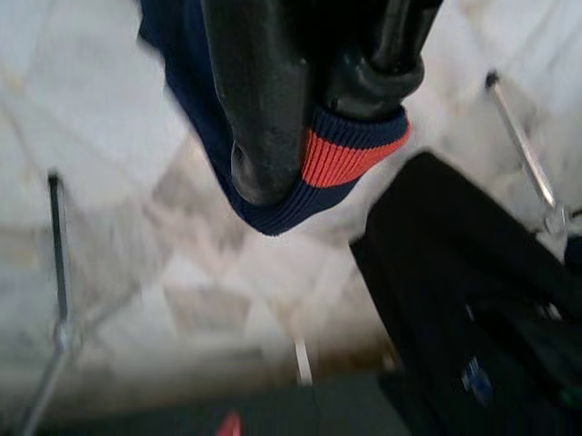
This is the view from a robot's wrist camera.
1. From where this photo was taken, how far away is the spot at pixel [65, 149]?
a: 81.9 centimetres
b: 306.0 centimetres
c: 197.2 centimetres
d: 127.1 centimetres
a
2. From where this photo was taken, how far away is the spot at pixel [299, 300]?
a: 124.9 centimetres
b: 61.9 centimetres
a
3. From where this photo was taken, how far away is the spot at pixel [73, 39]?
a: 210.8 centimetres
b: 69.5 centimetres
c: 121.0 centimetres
b
